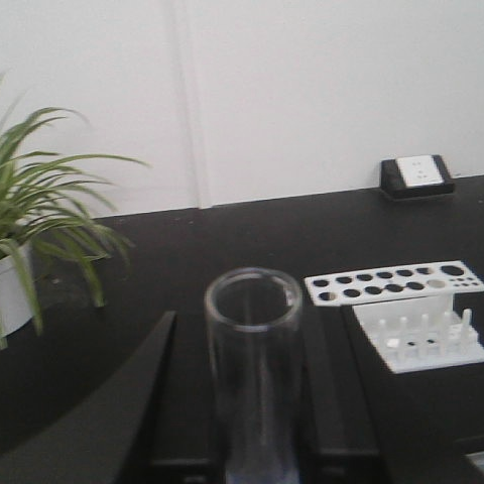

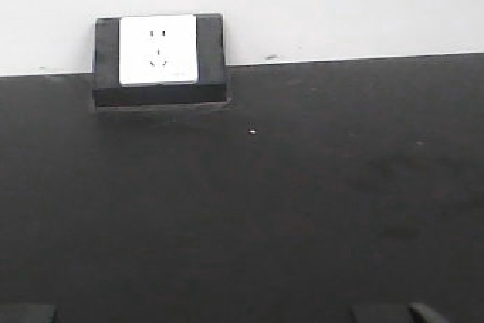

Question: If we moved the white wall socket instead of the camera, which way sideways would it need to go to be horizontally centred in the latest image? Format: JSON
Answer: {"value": "right"}

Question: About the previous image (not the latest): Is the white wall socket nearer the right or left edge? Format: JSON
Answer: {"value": "right"}

